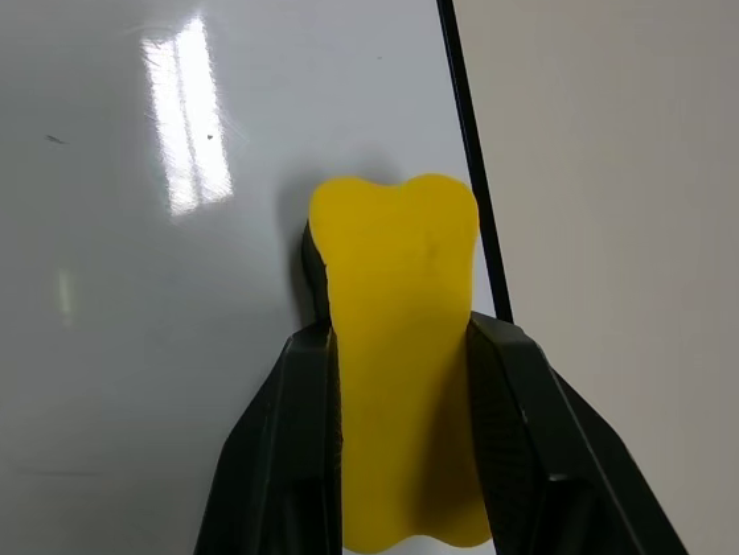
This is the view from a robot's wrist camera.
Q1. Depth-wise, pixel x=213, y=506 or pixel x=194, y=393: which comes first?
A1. pixel x=213, y=506

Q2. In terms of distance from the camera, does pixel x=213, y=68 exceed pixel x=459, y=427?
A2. yes

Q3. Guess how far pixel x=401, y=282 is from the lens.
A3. roughly 3.6 in

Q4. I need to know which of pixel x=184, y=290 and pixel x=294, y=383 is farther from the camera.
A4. pixel x=184, y=290

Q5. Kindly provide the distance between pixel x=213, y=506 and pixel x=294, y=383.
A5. roughly 0.7 in

